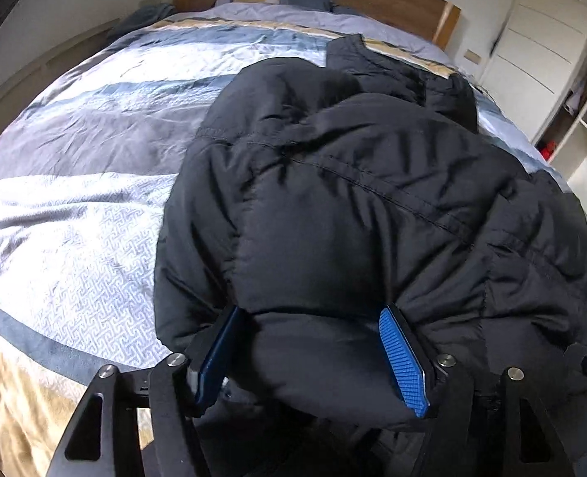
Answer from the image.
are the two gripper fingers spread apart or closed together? Spread apart
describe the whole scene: A black puffer jacket is lying rumpled on a bed with patterned bedding in grey, white, blue and yellowish tones. Two gripper fingers with blue pads reach in from the bottom, up against the jacket. A brown headboard is at the far end and white furniture is at the upper right.
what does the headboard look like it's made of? It looks like brown wood.
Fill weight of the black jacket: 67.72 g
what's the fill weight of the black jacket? 67.72 g
Now find how far pixel (155, 159) is from the large black puffer jacket at (347, 192). No need to be exact. That's roughly 21cm.
